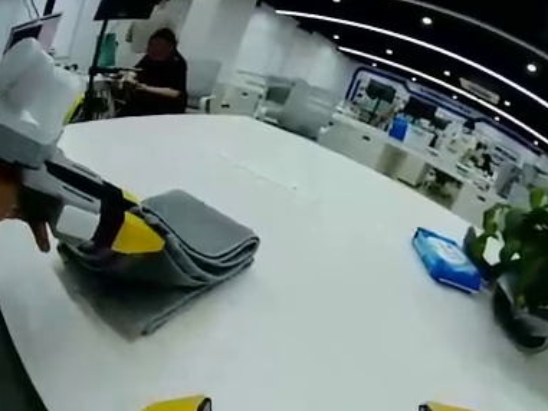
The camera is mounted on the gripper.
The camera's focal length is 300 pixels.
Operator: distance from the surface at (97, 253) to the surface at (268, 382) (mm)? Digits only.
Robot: 201
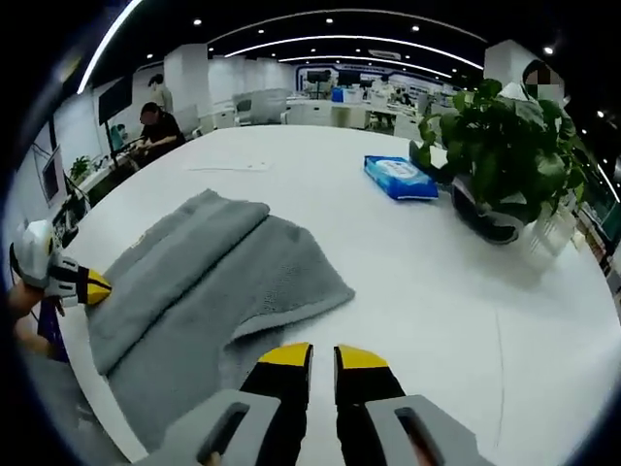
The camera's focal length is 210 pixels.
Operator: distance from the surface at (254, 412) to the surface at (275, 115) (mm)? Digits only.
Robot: 2640
